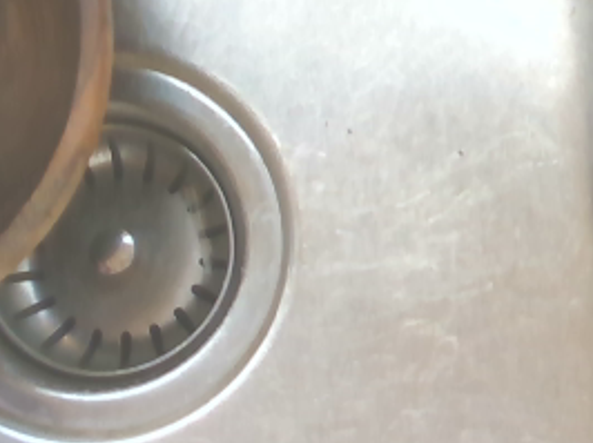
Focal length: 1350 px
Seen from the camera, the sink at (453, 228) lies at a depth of thirty-nine centimetres.
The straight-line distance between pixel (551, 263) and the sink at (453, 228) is three centimetres.
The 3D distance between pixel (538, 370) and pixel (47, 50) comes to sixteen centimetres.
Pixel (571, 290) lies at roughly thirty-eight centimetres from the camera.
